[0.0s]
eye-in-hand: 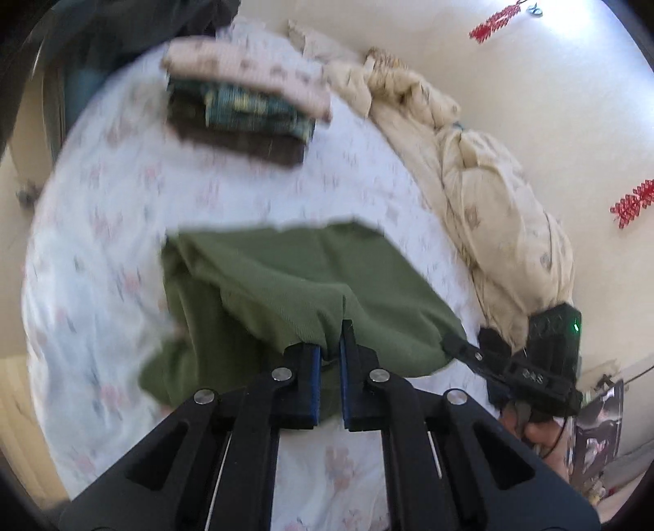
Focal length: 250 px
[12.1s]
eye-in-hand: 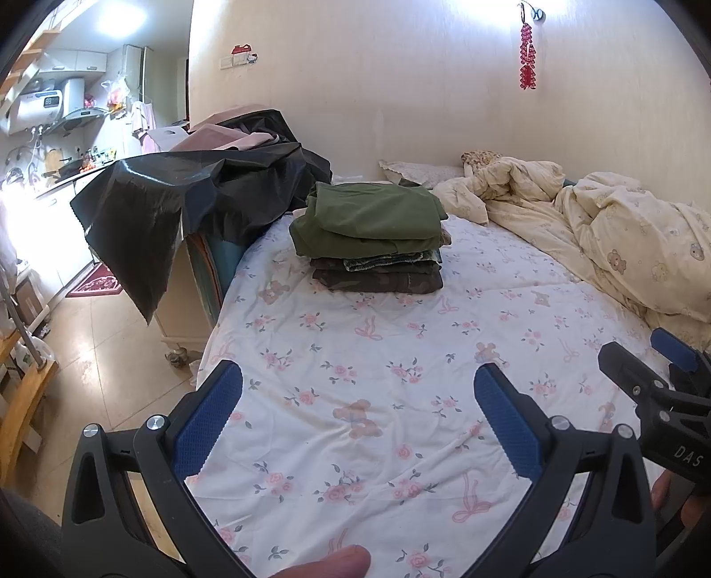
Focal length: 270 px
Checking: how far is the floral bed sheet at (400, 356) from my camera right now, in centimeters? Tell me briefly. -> Around 39.8 cm.
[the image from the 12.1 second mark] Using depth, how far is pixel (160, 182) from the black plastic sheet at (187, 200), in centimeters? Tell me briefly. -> Estimated: 10.8 cm.
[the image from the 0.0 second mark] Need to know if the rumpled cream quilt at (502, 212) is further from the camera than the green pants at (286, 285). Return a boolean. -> True
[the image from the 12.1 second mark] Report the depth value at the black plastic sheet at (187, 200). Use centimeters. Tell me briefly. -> About 36.0 cm from the camera.
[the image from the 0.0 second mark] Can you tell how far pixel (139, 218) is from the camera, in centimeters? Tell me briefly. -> Roughly 24.0 cm.
